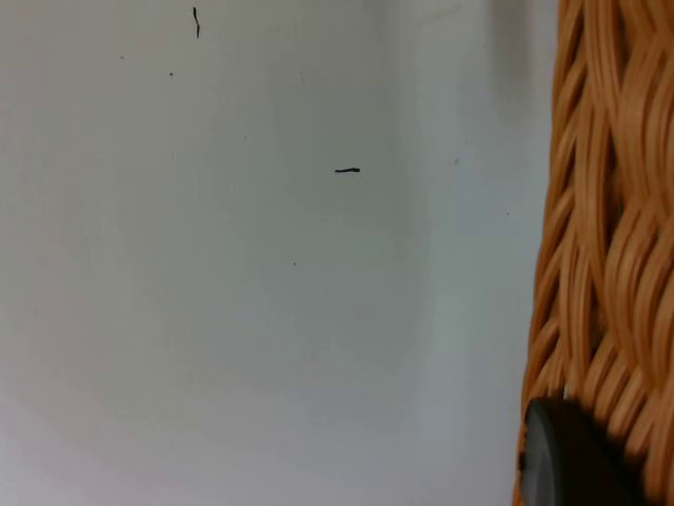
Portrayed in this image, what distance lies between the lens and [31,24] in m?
0.277

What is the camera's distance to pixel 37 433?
0.293 metres

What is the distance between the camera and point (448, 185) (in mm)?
372

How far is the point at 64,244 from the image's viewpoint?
29.0 cm

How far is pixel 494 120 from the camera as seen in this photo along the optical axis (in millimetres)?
381

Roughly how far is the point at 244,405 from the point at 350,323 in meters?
0.071

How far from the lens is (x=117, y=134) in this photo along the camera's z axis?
0.969 feet

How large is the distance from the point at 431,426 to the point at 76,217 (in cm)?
22.6

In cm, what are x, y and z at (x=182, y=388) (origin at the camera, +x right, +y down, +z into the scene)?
(-7.8, 6.1, 31.8)

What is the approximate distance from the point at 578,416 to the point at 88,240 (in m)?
0.234

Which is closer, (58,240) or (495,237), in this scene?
(58,240)

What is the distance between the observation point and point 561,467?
11.6cm

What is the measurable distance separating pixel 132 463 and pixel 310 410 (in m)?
0.092

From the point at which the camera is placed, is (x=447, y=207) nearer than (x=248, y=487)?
No

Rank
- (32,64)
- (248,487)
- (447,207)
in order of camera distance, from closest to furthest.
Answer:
(32,64) < (248,487) < (447,207)

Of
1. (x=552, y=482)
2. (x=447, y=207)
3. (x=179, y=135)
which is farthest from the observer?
(x=447, y=207)

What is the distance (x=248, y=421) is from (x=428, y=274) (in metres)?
0.129

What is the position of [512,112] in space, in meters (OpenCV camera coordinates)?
(0.102, -0.091, 0.386)

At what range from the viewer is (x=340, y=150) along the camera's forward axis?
13.46 inches

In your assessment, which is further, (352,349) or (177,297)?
(352,349)

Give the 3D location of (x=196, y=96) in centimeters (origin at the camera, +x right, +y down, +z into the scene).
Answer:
(-6.9, -8.0, 30.8)

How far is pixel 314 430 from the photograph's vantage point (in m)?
0.350

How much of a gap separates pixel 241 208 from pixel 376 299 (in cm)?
9.2
